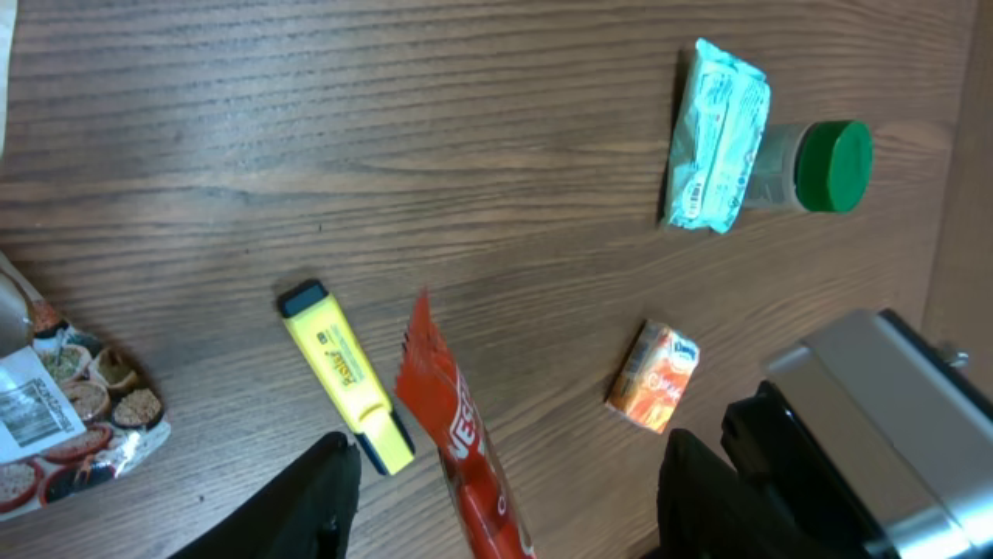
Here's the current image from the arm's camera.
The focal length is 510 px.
Which of these two is further from the camera: the pale green crinkled plastic packet at (725, 98), the snack bag at (84, 426)? the pale green crinkled plastic packet
depth from camera for the yellow highlighter at (315, 320)
Measure in cm. 23.8 centimeters
What length does the pale green crinkled plastic packet at (725, 98) have? Measure in cm. 12.4 centimeters
What gripper opening do I need for the yellow highlighter at (315, 320)? Measure in cm. 2.4 centimeters
